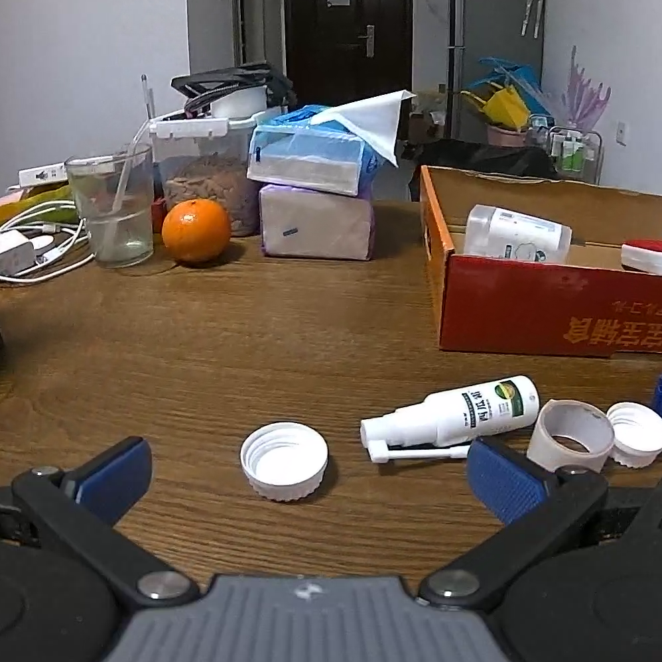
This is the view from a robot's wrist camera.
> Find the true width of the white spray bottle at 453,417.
About 4 centimetres across.
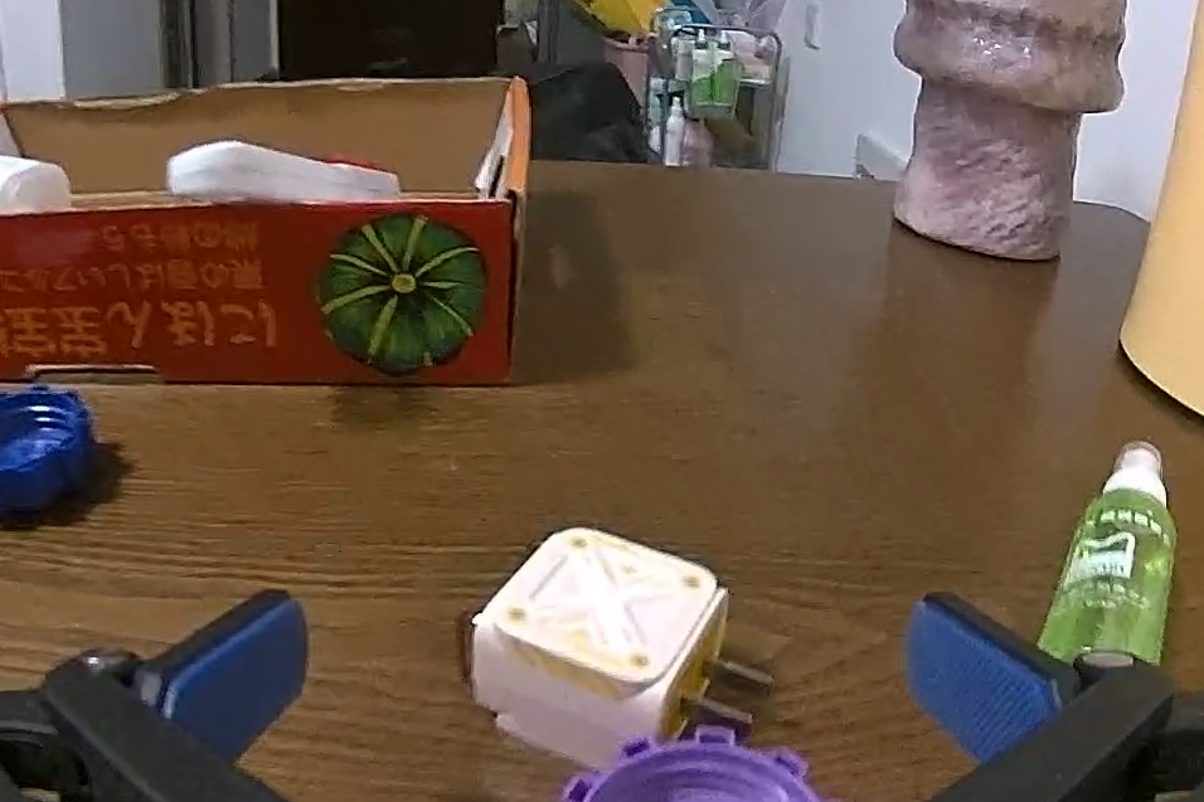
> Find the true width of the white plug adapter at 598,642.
About 5 centimetres across.
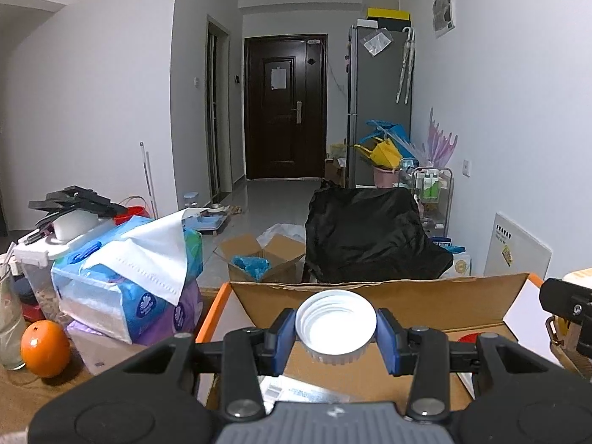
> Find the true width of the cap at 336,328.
About 4 centimetres across.
